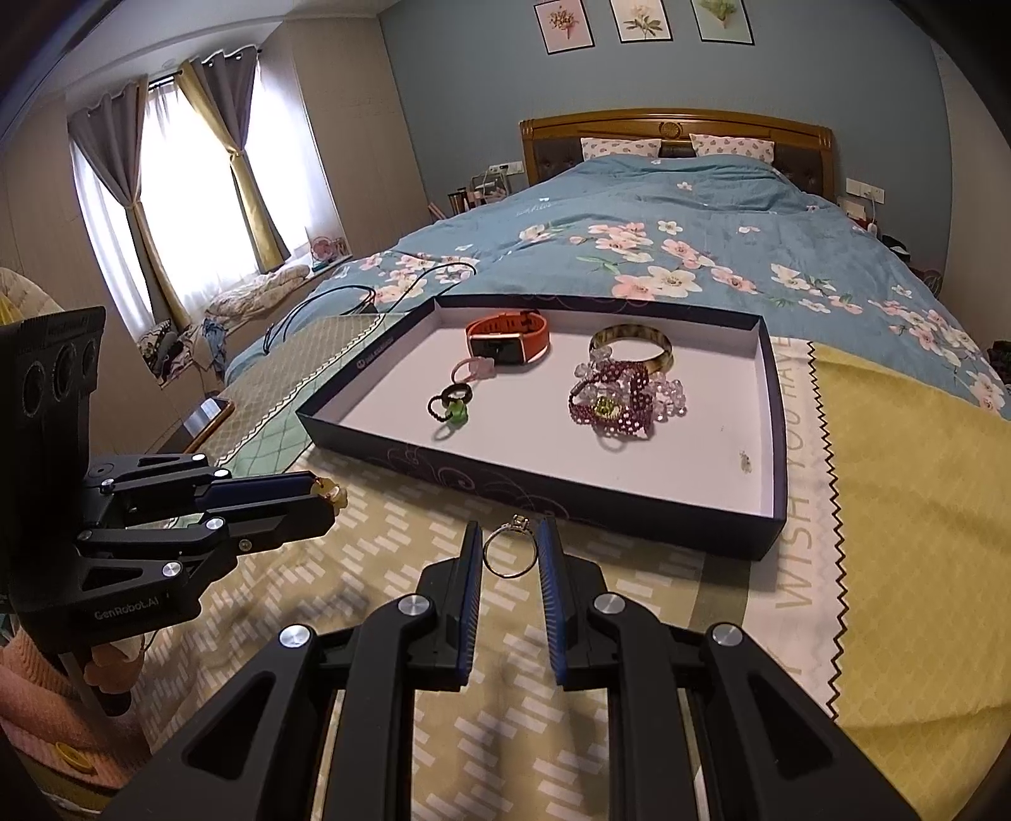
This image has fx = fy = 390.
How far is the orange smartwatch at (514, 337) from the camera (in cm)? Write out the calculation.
Physical size ≈ 6.2 cm
Endpoints: (467, 342), (548, 335)
Size in pixels = √((548 − 467)² + (342 − 335)²) = 81 px
Distance = focal length × physical size ÷ size in pixels = 390 × 6.2 ÷ 81 = 29.9 cm
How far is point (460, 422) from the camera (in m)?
0.254
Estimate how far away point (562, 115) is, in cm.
165.9
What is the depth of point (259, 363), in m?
0.436
